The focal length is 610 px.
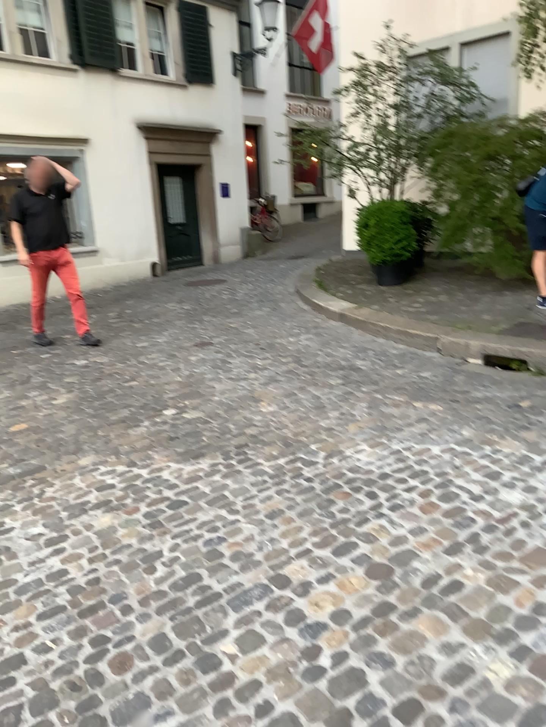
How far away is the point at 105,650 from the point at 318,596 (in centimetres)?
76

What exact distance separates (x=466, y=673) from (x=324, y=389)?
2691mm

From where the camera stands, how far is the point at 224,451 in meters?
3.48

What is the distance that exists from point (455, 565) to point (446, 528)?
25 cm

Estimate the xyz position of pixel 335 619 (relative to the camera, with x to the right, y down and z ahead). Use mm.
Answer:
(212, 890, 2092)

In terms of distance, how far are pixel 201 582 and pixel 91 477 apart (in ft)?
3.91

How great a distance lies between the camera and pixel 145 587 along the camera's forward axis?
2340mm

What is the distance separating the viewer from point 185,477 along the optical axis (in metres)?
3.21

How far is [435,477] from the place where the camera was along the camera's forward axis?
299 cm

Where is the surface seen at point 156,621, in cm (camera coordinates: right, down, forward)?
(-42, 92, 215)

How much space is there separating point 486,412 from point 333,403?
3.23 feet

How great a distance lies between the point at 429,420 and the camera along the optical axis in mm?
3705

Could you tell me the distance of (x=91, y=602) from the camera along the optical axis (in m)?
2.28

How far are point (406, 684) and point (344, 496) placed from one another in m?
1.12

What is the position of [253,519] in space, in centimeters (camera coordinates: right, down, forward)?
(-10, 72, 276)

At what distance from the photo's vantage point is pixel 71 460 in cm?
350

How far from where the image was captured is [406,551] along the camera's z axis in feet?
7.98

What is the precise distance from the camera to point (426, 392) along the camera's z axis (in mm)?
4219

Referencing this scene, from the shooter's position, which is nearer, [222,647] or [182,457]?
[222,647]
